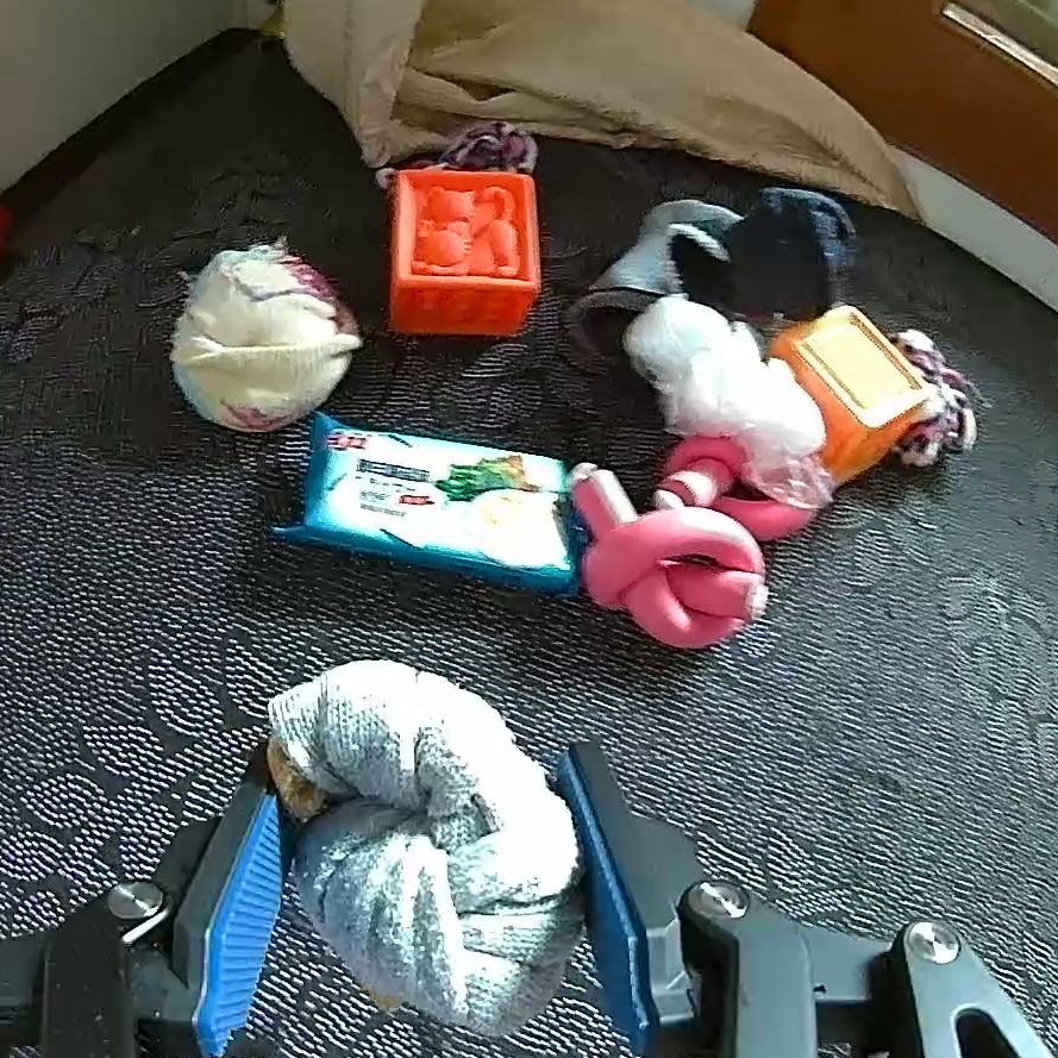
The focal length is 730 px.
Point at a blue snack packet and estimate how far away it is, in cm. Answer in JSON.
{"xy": [437, 507], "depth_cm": 23.3}
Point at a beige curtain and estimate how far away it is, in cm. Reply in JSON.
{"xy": [538, 55], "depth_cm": 33.4}
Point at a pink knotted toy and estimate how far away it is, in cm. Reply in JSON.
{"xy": [681, 561], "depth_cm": 22.7}
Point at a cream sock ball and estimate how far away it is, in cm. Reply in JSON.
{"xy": [264, 346], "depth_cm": 24.4}
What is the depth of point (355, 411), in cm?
27.7
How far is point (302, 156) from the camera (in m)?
0.36
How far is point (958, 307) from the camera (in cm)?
34.9
